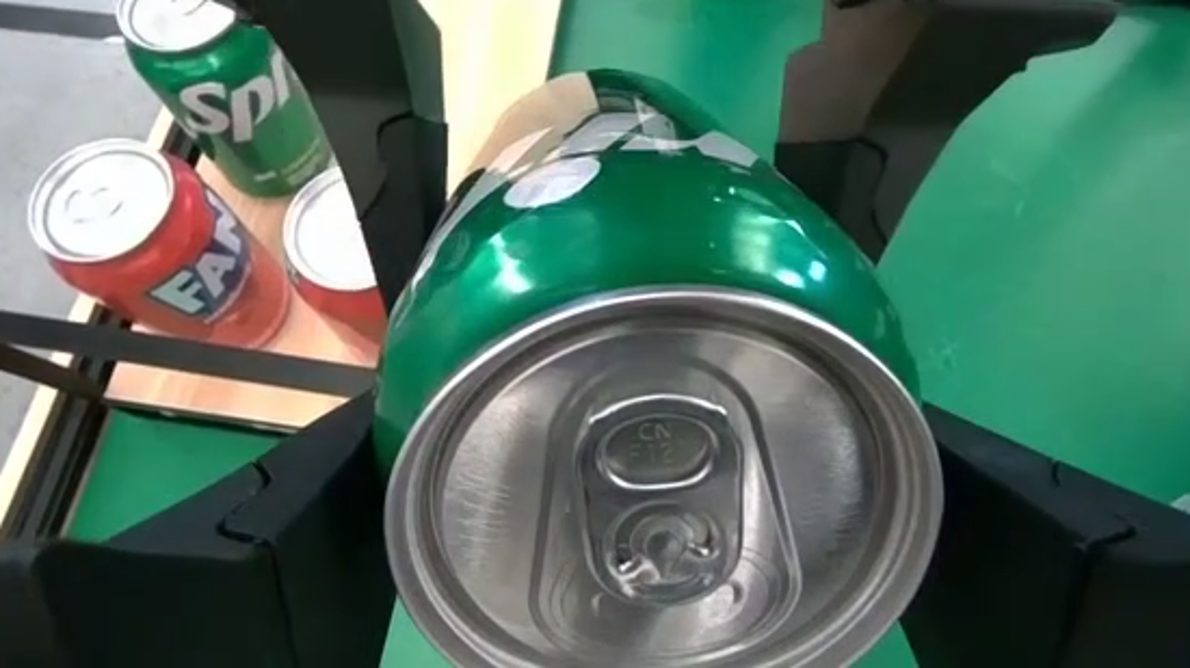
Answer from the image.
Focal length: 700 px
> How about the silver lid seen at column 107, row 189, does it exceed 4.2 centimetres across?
yes
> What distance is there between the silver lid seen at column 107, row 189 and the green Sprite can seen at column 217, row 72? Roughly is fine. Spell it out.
seven centimetres
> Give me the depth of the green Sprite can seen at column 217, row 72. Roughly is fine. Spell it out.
thirty-one centimetres
